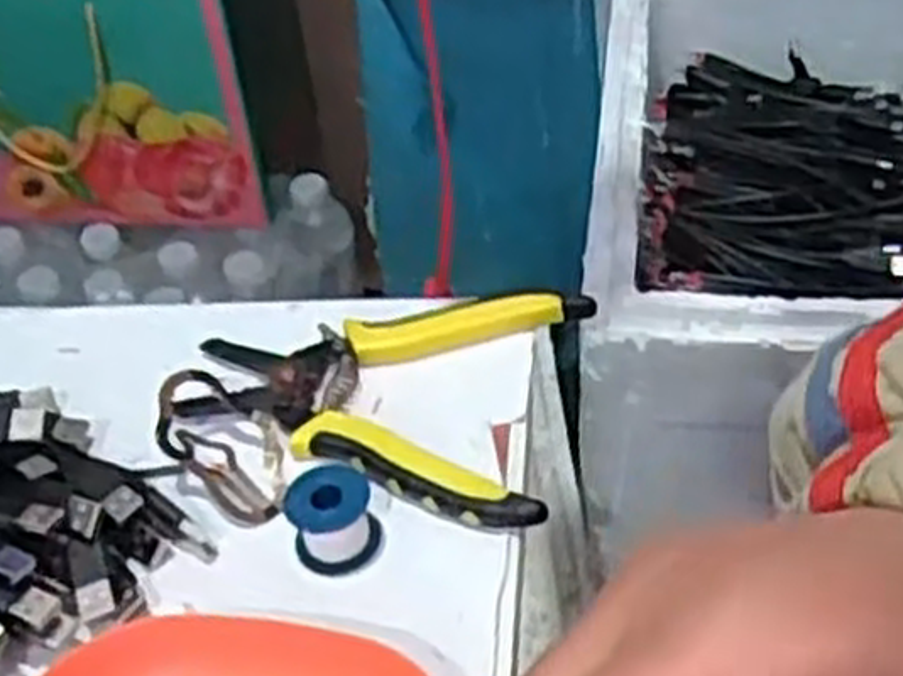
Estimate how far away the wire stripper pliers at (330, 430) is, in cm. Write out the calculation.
Edges: (159, 444), (589, 301)
True span parallel to the image plane ≈ 18.0 cm
Span in the image = √((589 − 159)² + (444 − 301)²) = 453 px
Focal length ≈ 1320 px
Distance from the camera = focal length × true span / span in the image = 1320 × 18.0 / 453 = 52.5 cm
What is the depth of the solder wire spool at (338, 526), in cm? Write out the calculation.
Edges: (332, 461), (332, 577)
True span parallel to the image plane ≈ 4.1 cm
Span in the image = 577 − 461 = 116 px
Distance from the camera = focal length × true span / span in the image = 1320 × 4.1 / 116 = 46.7 cm
